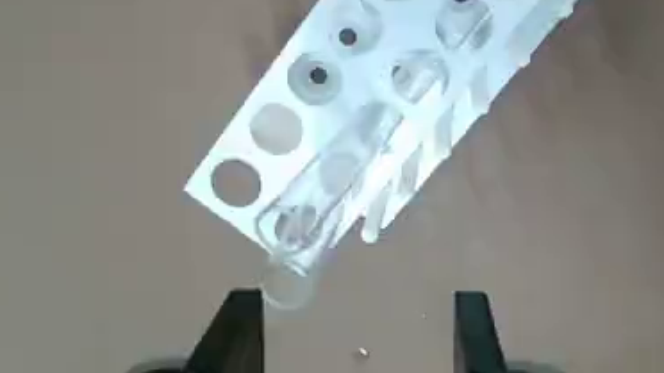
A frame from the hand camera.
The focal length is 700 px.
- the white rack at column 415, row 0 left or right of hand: right
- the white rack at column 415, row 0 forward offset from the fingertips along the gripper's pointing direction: 13.0 cm
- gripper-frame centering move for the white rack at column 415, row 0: 1.3 cm right; 7.5 cm up
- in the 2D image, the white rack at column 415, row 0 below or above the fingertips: above
